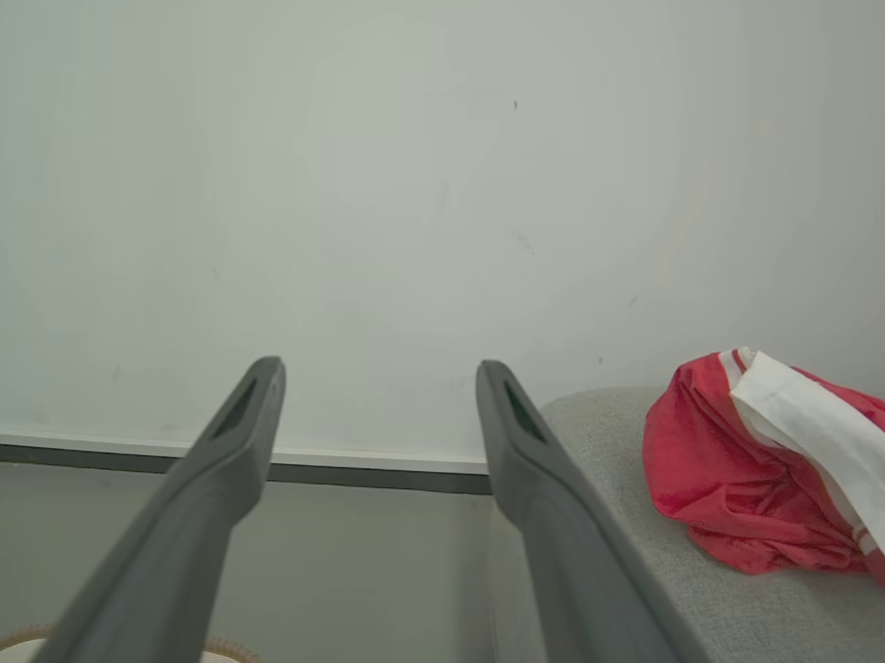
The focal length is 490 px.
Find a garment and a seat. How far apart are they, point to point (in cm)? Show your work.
Garment: at (807, 468), depth ≈ 25.3 cm
Seat: at (748, 624), depth ≈ 24.1 cm
Offset in the image plane ≈ 8.7 cm
Depth offset = 25.3 - 24.1 = 1.2 cm
Distance = √(offset in the image plane² + depth offset²) = √(8.7² + 1.2²) = 8.8 cm
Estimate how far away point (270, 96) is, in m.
0.606
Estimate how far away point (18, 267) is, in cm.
74.3
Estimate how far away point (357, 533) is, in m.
0.751
